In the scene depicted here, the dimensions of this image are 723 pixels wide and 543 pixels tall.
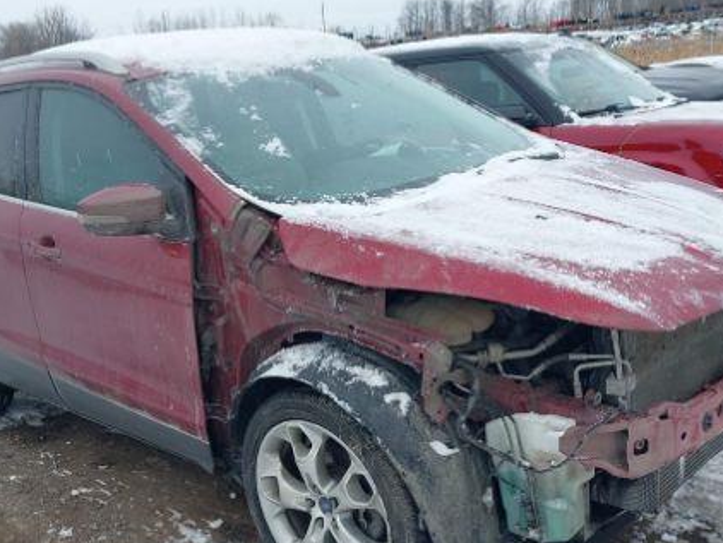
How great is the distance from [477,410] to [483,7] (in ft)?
174

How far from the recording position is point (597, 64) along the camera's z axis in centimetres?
661

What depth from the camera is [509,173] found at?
3265 millimetres

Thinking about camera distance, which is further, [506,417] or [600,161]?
[600,161]

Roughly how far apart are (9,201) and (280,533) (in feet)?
6.42

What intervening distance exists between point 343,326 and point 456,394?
1.34ft

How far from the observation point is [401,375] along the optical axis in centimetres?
253

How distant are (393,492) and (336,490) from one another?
277mm

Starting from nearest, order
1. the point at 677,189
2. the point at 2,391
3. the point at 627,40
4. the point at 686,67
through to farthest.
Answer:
the point at 677,189 → the point at 2,391 → the point at 686,67 → the point at 627,40

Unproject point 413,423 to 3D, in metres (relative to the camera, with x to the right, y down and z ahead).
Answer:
(0.15, 0.44, 2.40)

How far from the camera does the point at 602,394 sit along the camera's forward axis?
7.93ft

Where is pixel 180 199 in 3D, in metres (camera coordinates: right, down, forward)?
(-0.63, -0.25, 2.96)

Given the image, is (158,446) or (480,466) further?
(158,446)

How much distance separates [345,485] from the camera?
2625mm

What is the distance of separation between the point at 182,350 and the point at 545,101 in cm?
372

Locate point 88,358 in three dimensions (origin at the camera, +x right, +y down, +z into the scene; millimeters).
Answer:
(-1148, 367, 3497)

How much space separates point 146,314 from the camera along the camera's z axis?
3.12 metres

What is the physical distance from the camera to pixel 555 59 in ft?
20.7

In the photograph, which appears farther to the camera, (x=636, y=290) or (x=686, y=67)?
(x=686, y=67)

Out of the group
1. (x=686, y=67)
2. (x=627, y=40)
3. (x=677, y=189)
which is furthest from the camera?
(x=627, y=40)

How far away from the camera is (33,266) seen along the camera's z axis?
3592mm

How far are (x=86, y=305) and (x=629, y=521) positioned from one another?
218 centimetres

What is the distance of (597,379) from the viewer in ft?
8.07
